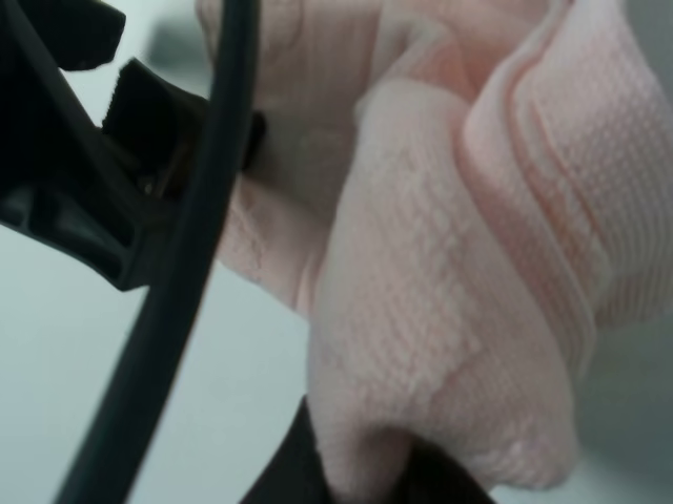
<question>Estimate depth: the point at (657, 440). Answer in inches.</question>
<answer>About 6.9in.</answer>
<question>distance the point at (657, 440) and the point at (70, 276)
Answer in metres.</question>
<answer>About 0.255m.</answer>
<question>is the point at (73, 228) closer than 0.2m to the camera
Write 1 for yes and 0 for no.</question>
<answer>1</answer>
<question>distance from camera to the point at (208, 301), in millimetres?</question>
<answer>About 259mm.</answer>
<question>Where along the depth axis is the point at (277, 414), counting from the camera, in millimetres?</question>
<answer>About 250mm.</answer>
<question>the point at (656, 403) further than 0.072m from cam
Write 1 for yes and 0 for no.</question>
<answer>1</answer>
